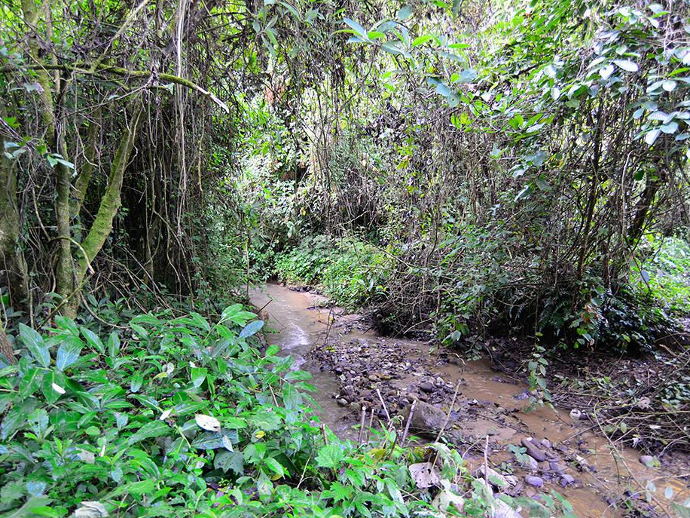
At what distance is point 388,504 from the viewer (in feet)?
5.51

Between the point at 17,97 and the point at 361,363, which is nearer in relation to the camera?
the point at 17,97

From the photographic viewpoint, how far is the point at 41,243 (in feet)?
9.40

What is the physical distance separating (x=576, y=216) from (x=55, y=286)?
14.1ft

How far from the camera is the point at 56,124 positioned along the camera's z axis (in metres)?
2.51

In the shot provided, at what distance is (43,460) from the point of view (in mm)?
1490

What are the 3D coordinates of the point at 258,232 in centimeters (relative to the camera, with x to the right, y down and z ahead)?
(-111, -34, 540)

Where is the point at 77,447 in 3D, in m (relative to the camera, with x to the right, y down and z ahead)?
(-0.94, 0.67, 1.49)

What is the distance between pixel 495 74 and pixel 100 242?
3518 millimetres

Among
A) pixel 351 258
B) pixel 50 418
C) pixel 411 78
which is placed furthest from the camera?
pixel 351 258

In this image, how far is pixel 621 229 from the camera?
3.53m

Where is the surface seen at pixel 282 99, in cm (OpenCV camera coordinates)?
(-58, -149, 388)

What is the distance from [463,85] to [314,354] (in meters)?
3.25

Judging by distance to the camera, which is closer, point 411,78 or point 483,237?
point 411,78

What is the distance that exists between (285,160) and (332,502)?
23.2ft

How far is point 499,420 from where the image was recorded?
338cm

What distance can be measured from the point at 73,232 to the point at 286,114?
2.17 meters

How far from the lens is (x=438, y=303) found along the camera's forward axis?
522cm

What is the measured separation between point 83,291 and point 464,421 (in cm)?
304

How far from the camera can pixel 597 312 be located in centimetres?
392

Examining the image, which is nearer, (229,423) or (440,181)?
(229,423)

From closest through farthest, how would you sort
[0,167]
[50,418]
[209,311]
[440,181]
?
[50,418]
[0,167]
[209,311]
[440,181]

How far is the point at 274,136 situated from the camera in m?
4.85
